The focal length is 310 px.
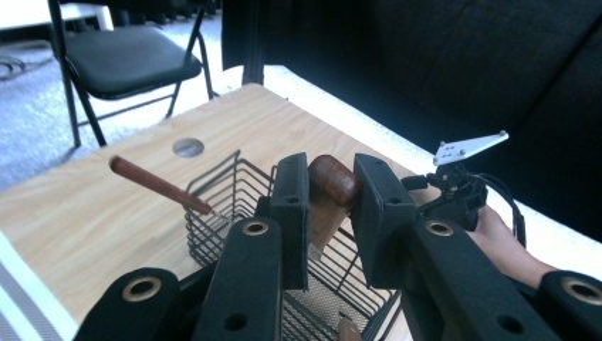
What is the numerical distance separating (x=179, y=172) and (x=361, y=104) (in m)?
1.136

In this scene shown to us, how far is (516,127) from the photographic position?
108.5cm

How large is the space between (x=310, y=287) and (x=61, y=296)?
0.872 feet

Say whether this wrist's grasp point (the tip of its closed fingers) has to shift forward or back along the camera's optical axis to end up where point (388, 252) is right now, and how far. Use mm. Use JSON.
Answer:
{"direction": "back", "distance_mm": 33}

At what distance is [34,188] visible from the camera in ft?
1.323

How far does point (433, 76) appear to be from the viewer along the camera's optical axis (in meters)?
1.178

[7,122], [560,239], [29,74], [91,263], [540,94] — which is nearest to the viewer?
[91,263]

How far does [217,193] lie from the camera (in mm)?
446

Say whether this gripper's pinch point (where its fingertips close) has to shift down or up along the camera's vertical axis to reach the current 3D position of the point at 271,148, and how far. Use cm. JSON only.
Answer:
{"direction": "up", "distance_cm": 4.7}

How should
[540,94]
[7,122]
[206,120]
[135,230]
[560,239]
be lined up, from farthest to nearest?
[7,122]
[560,239]
[540,94]
[206,120]
[135,230]

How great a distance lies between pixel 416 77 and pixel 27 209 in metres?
1.236

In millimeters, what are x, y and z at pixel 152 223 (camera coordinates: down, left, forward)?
(68, 192, 397)

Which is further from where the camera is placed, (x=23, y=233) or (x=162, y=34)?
(x=162, y=34)

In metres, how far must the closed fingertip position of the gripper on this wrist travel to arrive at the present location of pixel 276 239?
0.048

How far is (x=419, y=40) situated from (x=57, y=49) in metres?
1.148

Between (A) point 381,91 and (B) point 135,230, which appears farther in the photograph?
(A) point 381,91

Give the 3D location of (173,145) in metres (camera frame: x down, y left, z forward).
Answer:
(-0.041, 0.209, 0.505)

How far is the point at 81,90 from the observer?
0.868m

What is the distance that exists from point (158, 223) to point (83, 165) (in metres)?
0.159

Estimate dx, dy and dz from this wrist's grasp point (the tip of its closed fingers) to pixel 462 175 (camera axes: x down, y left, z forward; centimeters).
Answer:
(-0.2, -19.8, 28.3)

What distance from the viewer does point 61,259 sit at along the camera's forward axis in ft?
1.133

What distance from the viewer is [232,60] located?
5.136 ft

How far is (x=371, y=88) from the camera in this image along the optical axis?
4.528 ft

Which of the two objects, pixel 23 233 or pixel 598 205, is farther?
pixel 598 205

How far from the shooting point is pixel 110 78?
879 millimetres

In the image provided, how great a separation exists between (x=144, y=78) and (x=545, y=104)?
1.282 meters

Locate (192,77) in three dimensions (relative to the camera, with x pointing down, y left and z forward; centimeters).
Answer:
(-32.0, 37.3, 105.3)
